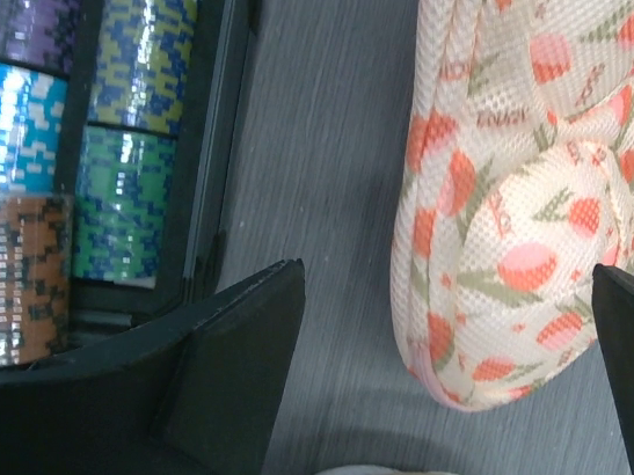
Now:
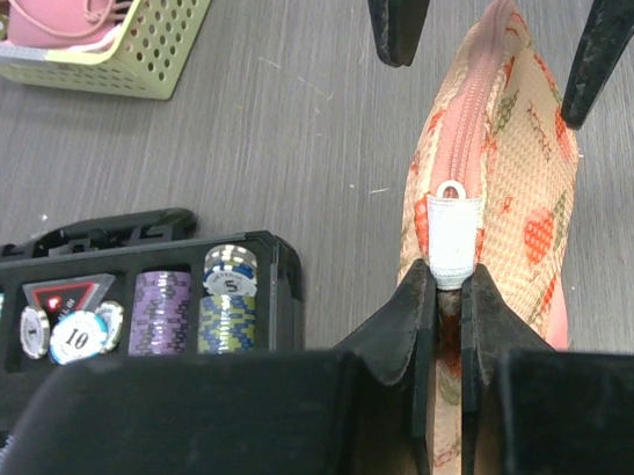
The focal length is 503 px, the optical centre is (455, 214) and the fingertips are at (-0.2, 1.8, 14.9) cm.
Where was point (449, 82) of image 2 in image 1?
out of view
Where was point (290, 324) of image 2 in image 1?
[240, 62]
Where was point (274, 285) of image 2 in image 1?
out of view
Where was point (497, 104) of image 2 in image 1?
out of view
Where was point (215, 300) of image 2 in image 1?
out of view
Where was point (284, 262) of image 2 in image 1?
out of view
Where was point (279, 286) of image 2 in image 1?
[238, 0]
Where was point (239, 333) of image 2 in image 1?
[170, 47]
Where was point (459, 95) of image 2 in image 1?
out of view
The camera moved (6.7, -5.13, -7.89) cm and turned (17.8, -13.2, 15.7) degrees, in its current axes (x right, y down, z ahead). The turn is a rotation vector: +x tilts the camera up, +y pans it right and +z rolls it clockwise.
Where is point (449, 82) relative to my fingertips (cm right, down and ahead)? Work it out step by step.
Match in image 1: out of view, so can't triangulate
Estimated depth ≈ 13.8 cm
Right of the camera = (x − centre x) × depth / focal length = (449 − 455) × 13.8 / 503 = -0.2 cm
Down from the camera = (y − centre y) × depth / focal length = (82 − 214) × 13.8 / 503 = -3.6 cm
Offset = (right, down, depth) − fingertips = (-0.2, -3.6, 13.8) − (-0.2, 1.8, 14.9) = (0.0, -5.4, -1.1) cm
Would the fingertips close on that exact spot? no
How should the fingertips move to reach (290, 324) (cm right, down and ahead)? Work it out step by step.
Match in image 1: (240, 62)
Lens distortion: small
Without the rotation = (240, 62) rotated by (-17.8, 13.2, -15.7) degrees = (361, 268)
Disparity in x = 361 − 290 = 71 px
Pixels from centre = 361 − 455 = -94 px
Depth = (focal length × move right − pixels from centre × move ahead) / disparity = (503 × 6.7 − (-94) × (-7.89)) / 71 = (3370.1 − 741.66) / 71 = 2628.44 / 71 = 37.0 cm
Right of the camera = (x − centre x) × depth / focal length = (290 − 455) × 37.0 / 503 = -12.1 cm
Down from the camera = (y − centre y) × depth / focal length = (324 − 214) × 37.0 / 503 = 8.1 cm
Offset = (right, down, depth) − fingertips = (-12.1, 8.1, 37.0) − (-0.2, 1.8, 14.9) = (-11.9, 6.3, 22.1) cm
Would the fingertips close on that exact spot? no
